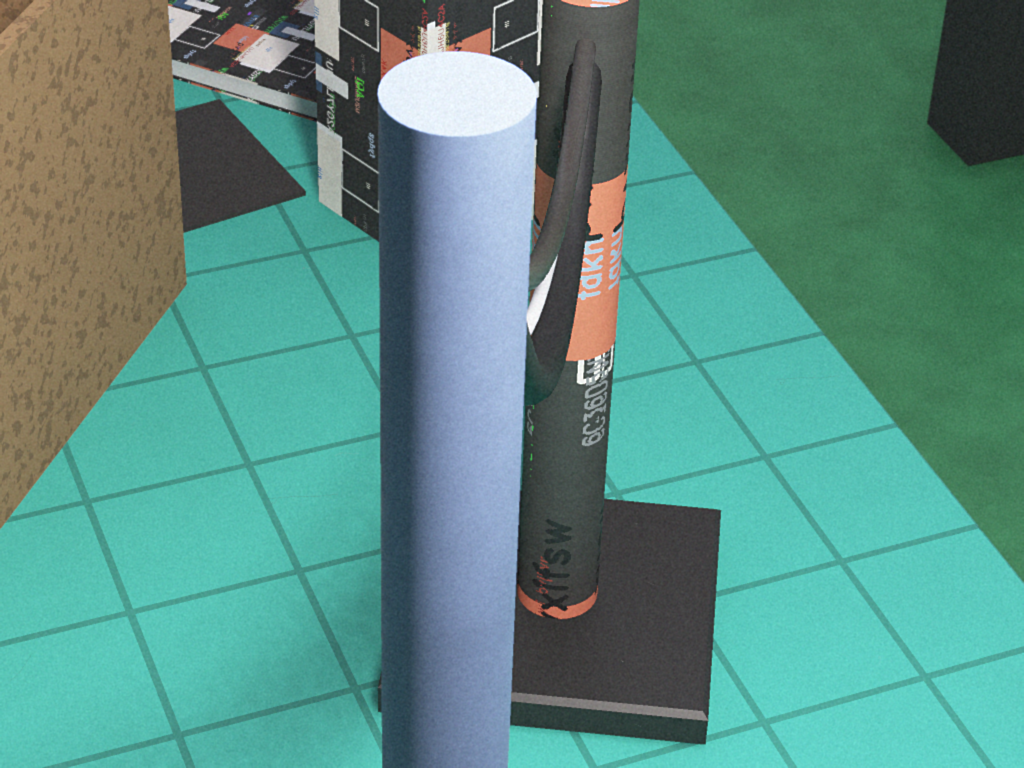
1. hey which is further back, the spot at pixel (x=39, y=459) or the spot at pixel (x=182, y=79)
spot at pixel (x=182, y=79)
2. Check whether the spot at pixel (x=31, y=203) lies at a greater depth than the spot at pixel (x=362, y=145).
no
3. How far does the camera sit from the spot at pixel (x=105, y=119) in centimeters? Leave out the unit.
85.0
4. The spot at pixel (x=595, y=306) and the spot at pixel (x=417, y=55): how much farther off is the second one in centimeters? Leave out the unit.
19.1
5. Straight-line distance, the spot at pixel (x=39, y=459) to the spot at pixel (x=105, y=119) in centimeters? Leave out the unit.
12.3
